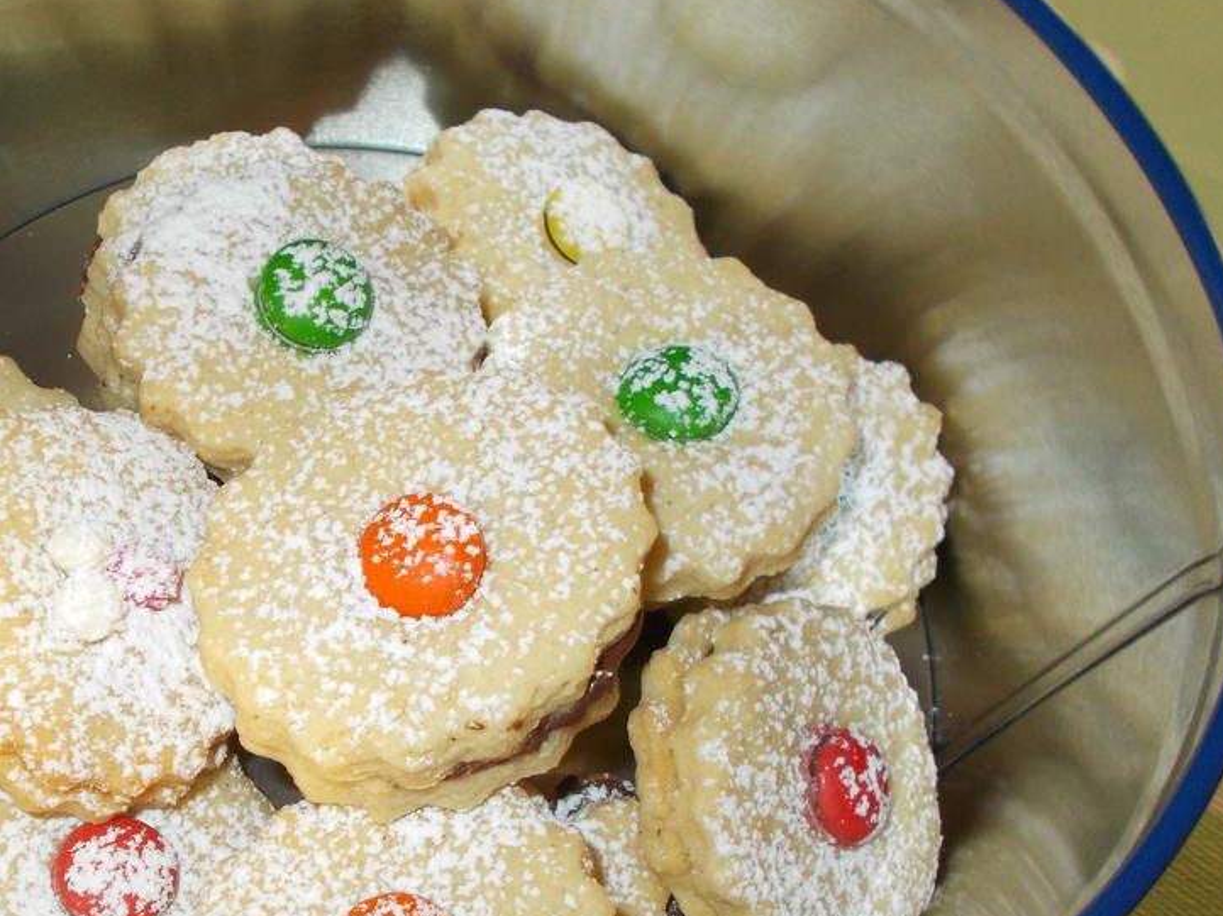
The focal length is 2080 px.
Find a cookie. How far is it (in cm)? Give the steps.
Pixel: (426, 593)
Opposite edges: (237, 727), (620, 446)
Span in the image = √((620 - 237)² + (727 - 446)²) = 475 px
Physical span ≈ 5.3 cm
Distance from the camera = focal length · physical span / span in the image = 2080 · 5.3 / 475 = 23.2 cm
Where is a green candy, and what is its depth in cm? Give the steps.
Pixel: (676, 393)
Opposite edges: (615, 391), (741, 395)
Span in the image = √((741 - 615)² + (395 - 391)²) = 126 px
Physical span ≈ 1.5 cm
Distance from the camera = focal length · physical span / span in the image = 2080 · 1.5 / 126 = 24.8 cm
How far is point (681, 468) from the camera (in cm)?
25.6
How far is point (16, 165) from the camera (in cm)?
29.4
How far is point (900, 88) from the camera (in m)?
0.277
